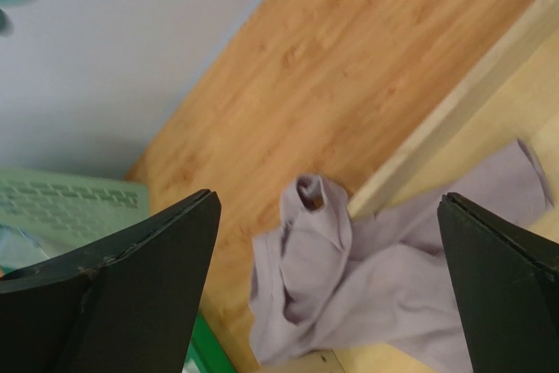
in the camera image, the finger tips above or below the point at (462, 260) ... Above.
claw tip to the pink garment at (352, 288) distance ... 34.9 cm.
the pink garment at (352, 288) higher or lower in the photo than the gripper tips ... Lower.
